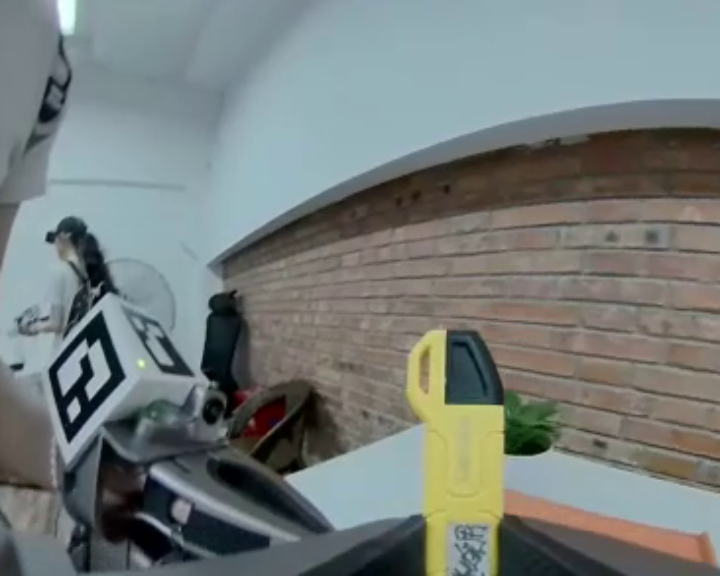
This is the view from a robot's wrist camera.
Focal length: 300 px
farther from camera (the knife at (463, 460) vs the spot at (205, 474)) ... spot at (205, 474)
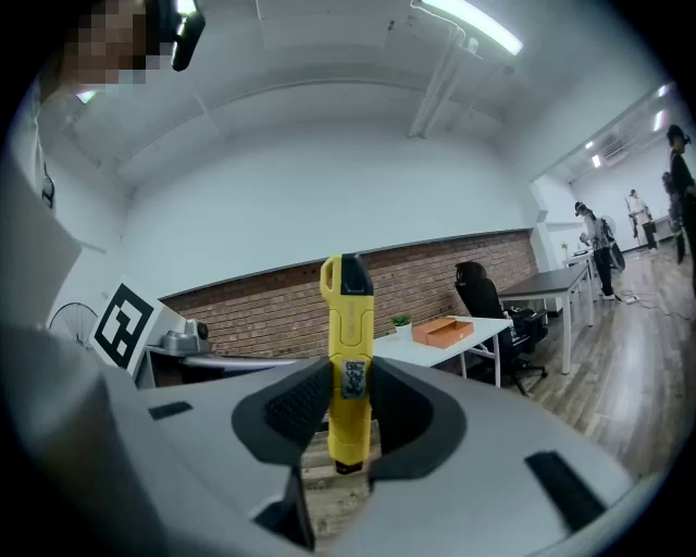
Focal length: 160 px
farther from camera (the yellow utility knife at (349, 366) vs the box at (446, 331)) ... box
